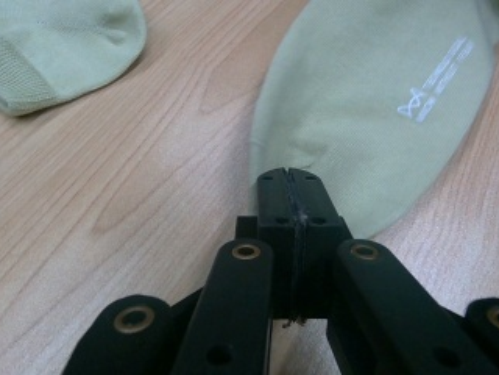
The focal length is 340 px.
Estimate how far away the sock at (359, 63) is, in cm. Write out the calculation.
Actual size ≈ 8.0 cm
Opposite edges: (295, 21), (466, 133)
Size in the image = √((466 - 295)² + (133 - 21)²) = 204 px
Distance = focal length × actual size / size in the image = 340 × 8.0 / 204 = 13.3 cm
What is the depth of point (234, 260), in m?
0.068
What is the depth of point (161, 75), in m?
0.145
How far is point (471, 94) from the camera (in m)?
0.130
